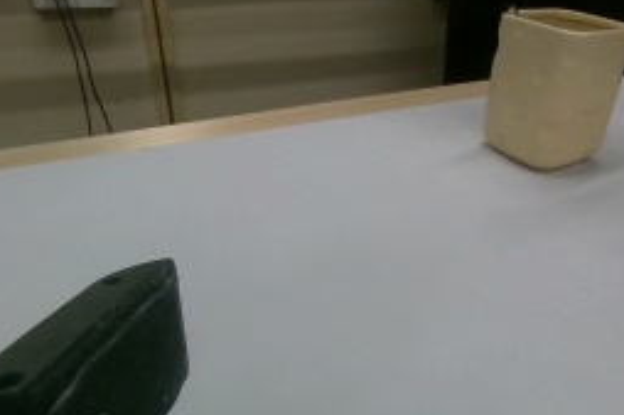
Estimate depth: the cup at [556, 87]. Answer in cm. Its depth is about 38.6cm.
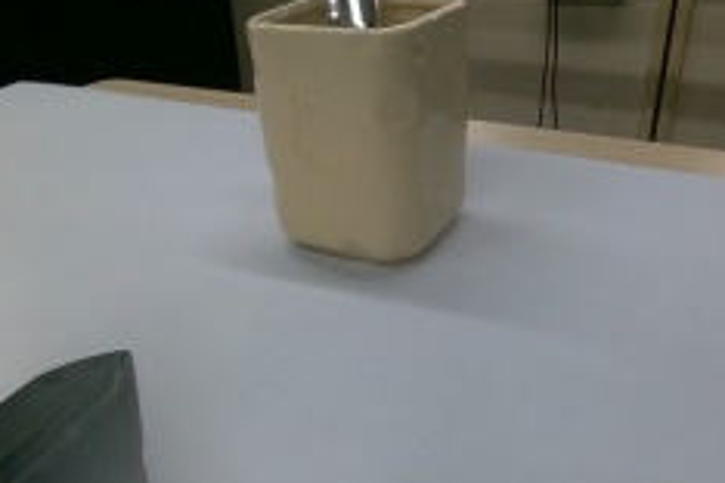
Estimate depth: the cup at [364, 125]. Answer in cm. Its depth is about 28.3cm.
